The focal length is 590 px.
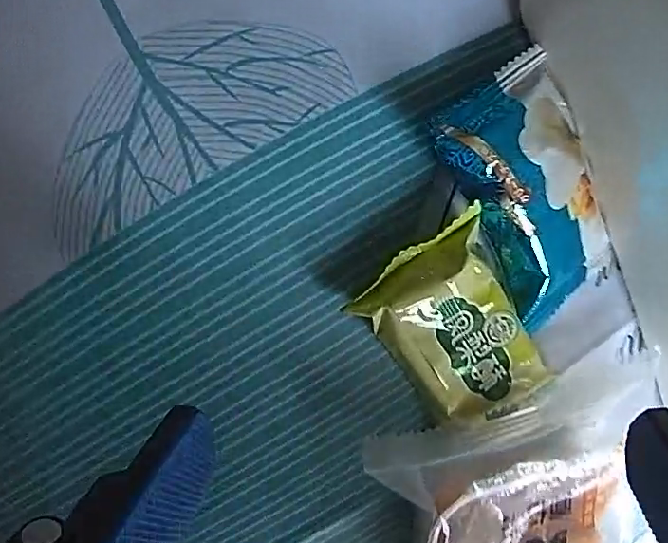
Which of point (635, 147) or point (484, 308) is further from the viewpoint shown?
point (484, 308)

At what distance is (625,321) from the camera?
19.9 centimetres

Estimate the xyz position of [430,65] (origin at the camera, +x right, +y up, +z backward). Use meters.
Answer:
(0.029, 0.064, -0.172)

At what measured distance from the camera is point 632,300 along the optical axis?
19.2cm

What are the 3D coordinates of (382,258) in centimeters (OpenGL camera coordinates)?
(1.5, 0.4, -18.3)

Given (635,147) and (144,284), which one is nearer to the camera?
(635,147)

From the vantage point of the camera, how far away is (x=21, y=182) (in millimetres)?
164

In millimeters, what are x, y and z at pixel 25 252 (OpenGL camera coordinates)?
(-99, 6, -169)

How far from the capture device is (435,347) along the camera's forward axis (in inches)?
6.85

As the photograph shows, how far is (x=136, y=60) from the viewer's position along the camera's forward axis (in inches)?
6.36

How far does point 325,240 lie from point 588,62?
95 millimetres

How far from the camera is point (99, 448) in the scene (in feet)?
0.61

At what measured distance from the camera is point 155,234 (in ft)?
0.57

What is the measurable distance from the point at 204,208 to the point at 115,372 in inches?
2.41

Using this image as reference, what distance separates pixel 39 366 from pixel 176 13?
120 millimetres

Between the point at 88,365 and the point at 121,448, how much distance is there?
0.103 feet

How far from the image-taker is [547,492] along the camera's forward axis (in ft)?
0.56

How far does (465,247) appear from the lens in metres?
0.17

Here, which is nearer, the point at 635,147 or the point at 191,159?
the point at 635,147

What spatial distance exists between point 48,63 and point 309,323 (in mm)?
117

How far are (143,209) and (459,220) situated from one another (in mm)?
97
